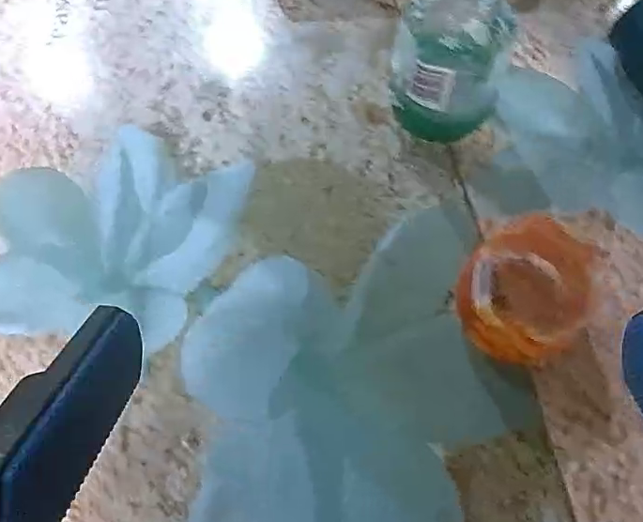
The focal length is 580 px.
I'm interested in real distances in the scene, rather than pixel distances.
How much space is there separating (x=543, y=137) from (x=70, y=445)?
1.056ft

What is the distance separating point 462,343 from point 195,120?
0.679 ft

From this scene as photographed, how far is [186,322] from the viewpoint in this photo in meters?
0.31

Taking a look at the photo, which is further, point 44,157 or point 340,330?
point 44,157

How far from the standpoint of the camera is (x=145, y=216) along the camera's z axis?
32.9 centimetres

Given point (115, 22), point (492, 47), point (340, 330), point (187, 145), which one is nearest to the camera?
point (492, 47)

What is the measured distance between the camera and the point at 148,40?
14.67 inches

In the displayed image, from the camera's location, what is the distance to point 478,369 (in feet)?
0.95

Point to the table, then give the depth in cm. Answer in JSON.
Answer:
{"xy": [178, 13], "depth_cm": 37.9}

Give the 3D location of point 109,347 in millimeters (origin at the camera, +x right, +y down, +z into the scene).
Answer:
(-41, 18, 105)

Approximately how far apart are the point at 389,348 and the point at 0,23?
0.39 m

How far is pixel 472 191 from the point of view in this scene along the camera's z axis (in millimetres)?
324

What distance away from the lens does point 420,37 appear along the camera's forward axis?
0.27 metres

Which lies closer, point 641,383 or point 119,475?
point 641,383

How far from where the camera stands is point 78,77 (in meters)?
0.36

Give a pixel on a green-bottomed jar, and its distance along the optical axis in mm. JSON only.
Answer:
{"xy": [448, 60], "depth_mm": 266}

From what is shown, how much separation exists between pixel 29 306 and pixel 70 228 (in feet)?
0.18

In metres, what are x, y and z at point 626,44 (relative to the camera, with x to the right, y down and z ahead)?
(0.196, -0.134, 0.315)

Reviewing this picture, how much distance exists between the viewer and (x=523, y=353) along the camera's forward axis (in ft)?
0.88
